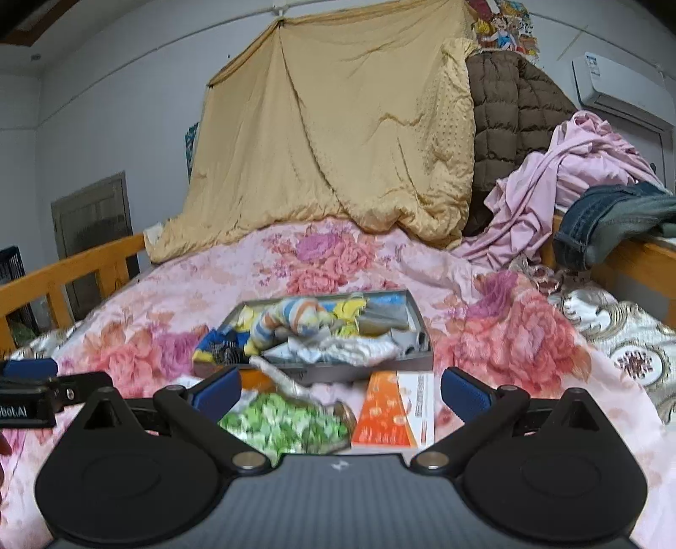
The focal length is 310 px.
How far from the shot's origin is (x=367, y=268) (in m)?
0.756

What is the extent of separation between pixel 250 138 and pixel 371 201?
624 millimetres

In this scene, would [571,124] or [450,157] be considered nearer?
[571,124]

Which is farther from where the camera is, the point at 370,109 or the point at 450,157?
the point at 370,109

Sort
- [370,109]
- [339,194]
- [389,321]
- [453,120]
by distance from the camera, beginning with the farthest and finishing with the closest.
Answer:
[370,109] > [339,194] > [453,120] > [389,321]

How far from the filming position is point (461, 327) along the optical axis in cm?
49.8

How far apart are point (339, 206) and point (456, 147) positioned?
1.312ft

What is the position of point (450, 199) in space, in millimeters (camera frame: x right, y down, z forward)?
(301, -260, 803)

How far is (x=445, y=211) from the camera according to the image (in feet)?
2.641

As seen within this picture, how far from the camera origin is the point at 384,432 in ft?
0.900

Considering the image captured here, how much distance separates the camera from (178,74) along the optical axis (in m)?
1.195

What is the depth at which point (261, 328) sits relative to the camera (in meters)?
0.439

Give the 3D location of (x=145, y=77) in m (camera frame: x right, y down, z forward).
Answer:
(-1.116, -1.235, 1.201)

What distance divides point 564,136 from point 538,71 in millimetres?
469

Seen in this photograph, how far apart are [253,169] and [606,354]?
111.9 cm

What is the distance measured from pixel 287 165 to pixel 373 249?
0.494 metres

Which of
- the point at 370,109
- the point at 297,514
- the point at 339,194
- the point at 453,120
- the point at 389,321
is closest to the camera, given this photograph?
the point at 297,514

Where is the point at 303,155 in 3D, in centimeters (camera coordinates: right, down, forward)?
(-13.5, -50.6, 106.6)

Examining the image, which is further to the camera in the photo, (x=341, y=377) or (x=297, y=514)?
(x=341, y=377)

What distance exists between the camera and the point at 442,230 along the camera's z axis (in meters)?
0.809

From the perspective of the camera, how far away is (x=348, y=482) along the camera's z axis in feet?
0.164

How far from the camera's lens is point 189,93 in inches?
48.57

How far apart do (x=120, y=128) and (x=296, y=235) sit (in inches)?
58.10
